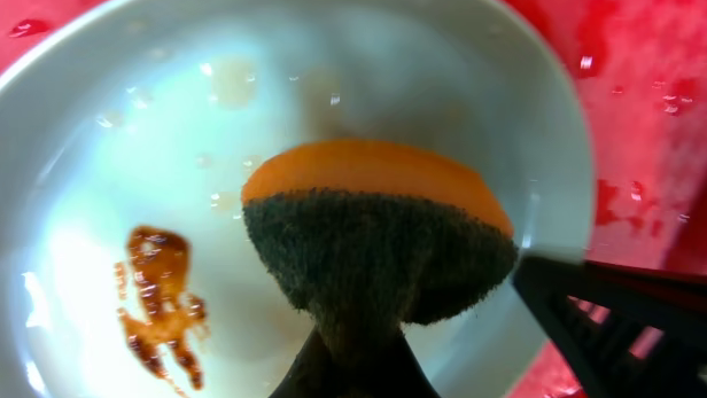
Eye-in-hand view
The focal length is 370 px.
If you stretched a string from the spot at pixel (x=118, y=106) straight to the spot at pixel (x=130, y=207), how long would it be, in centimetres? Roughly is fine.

3cm

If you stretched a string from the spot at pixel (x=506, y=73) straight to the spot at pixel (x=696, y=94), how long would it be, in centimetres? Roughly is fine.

11cm

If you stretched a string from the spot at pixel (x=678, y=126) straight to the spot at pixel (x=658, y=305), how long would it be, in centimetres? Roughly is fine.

10cm

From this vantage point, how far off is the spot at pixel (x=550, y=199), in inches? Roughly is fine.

6in

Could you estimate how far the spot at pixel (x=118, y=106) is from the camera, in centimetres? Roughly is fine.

9cm

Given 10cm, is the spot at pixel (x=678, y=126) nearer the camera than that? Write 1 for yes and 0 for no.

0

